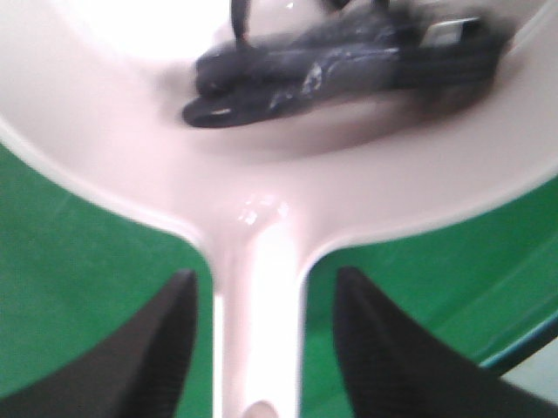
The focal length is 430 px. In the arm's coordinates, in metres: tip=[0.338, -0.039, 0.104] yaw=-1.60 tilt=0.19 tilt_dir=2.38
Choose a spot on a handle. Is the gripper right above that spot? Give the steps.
Handle: at (256, 330)
Where the gripper would land: (266, 297)
Gap right in the picture ≈ -0.002 m
Gap up in the picture ≈ -0.007 m
Picture right, in the arm's axes = (cos(yaw), sin(yaw)) = (cos(-1.60), sin(-1.60)) = (-0.029, -1.000)
Picture up, in the arm's axes = (-sin(yaw), cos(yaw)) = (1.000, -0.029)
Move = gap right * picture right + gap up * picture up = -0.002 * (-0.029, -1.000) + (-0.007) * (1.000, -0.029) = (-0.007, 0.002) m
Goal = tip + move = (0.338, -0.039) + (-0.007, 0.002) = (0.331, -0.037) m
Distance to move = sqrt((-0.007)^2 + 0.002^2) = 0.007 m
Lined up (within 0.02 m)? 0.007 < 0.02, so yes
